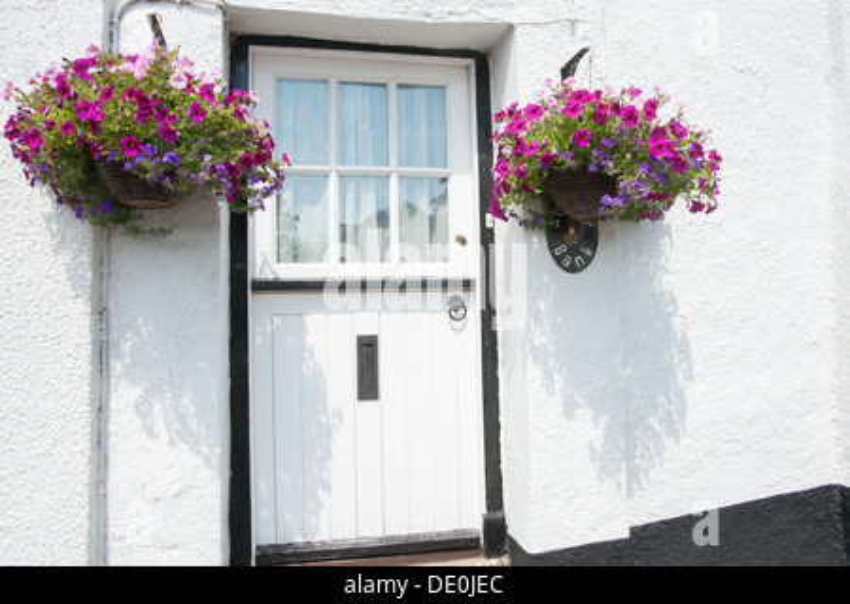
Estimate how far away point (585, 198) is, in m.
2.381
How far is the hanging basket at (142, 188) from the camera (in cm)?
213.9
